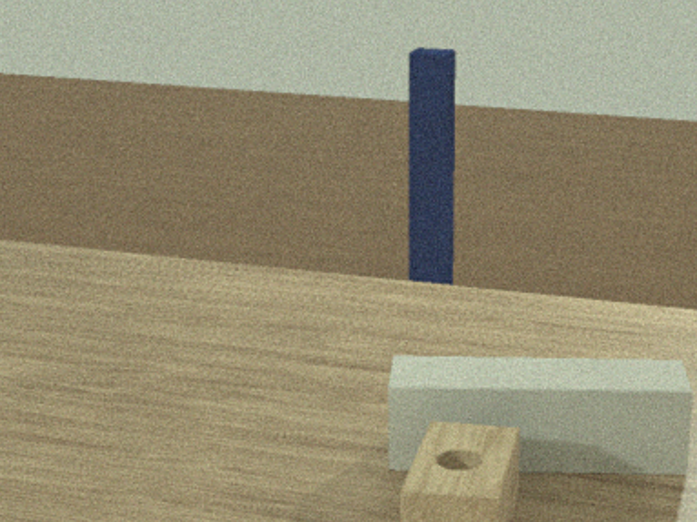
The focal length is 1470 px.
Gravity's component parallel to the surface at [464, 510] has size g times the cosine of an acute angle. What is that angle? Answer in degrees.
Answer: around 0 degrees
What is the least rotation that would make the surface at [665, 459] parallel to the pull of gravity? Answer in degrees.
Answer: around 0 degrees
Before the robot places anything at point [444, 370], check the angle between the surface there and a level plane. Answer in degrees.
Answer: around 0 degrees
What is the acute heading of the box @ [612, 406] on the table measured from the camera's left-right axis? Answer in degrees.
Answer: around 5 degrees
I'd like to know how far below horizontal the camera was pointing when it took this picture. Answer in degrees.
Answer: around 18 degrees
